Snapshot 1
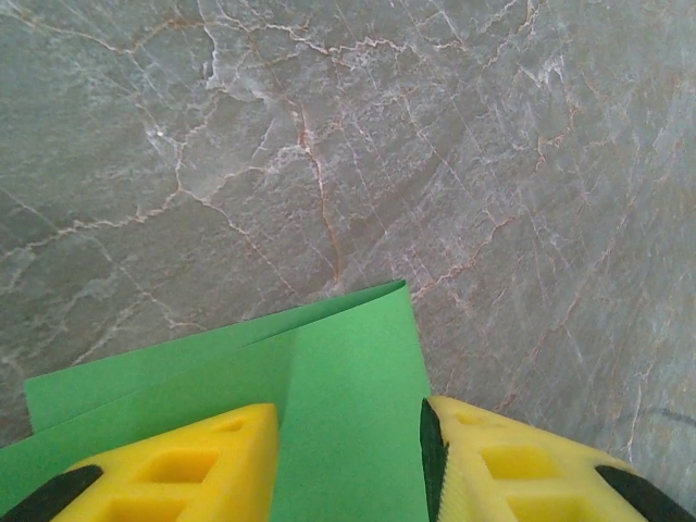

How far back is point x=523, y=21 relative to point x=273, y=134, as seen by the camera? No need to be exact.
6 cm
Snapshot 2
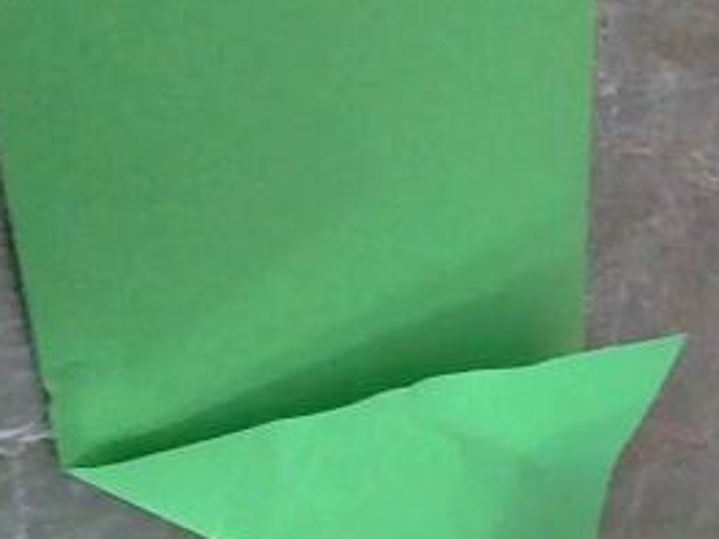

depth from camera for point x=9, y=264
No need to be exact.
12 cm
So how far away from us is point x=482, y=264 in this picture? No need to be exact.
18 cm
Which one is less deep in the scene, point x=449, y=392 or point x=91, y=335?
point x=91, y=335
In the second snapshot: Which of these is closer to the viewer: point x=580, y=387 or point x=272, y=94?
point x=272, y=94
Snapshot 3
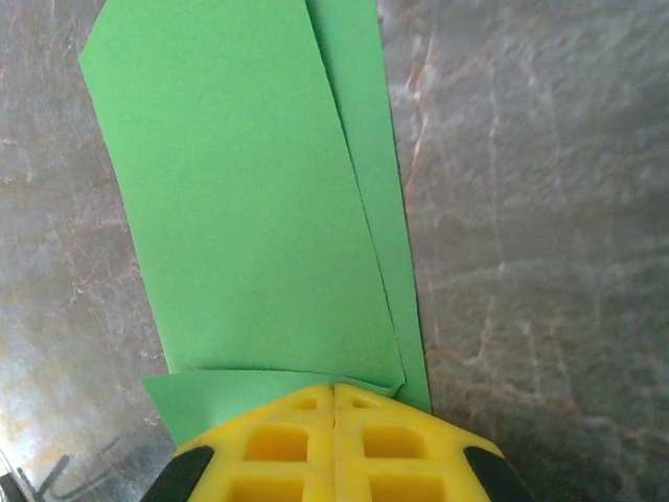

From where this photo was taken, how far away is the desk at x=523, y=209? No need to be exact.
6 cm
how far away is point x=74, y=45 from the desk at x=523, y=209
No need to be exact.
17 cm
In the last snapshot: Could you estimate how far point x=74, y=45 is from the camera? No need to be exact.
15 cm
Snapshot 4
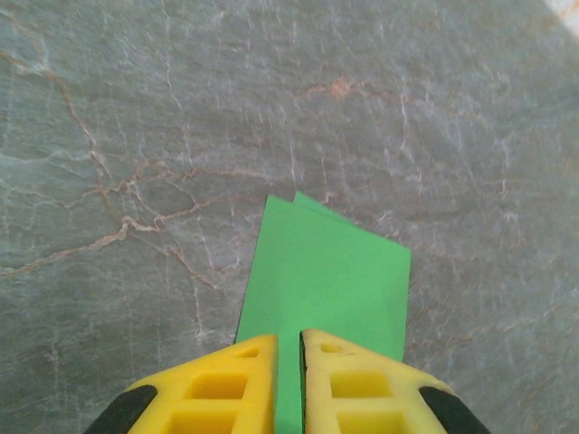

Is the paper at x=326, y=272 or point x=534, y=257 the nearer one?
the paper at x=326, y=272
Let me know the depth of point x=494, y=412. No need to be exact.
24 cm
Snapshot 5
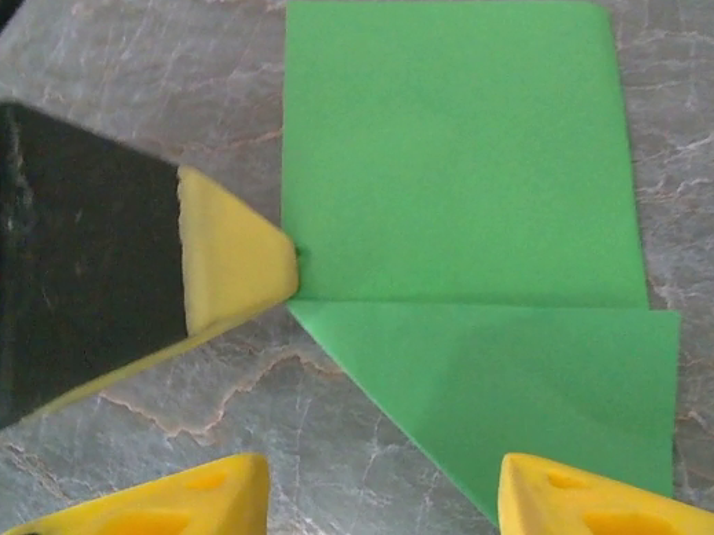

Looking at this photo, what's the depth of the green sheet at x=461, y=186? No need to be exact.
16 cm
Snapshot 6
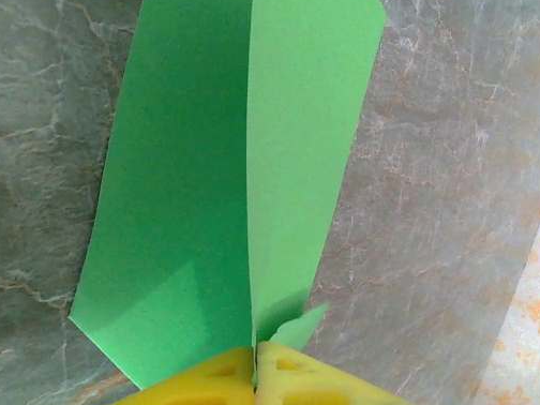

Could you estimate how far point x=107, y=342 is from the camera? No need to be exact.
10 cm
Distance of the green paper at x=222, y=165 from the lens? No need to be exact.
11 cm
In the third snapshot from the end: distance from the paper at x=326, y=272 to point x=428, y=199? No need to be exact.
11 cm
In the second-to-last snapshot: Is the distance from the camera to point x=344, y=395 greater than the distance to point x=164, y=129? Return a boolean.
false
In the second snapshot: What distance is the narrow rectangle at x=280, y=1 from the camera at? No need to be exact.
14 cm
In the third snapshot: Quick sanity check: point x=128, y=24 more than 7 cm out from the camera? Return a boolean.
true
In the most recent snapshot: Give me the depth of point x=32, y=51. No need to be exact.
8 cm
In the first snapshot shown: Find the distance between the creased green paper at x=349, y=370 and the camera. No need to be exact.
11 cm
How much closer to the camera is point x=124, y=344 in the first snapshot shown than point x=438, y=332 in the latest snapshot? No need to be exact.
25 cm
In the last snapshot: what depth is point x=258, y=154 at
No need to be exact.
12 cm
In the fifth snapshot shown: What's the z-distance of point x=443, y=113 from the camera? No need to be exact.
17 cm
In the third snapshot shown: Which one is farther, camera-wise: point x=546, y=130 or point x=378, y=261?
point x=378, y=261
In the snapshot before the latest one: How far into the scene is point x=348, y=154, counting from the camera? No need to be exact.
17 cm
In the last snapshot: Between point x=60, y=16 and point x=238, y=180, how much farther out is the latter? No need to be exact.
4 cm
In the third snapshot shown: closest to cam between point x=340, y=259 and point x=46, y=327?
point x=340, y=259
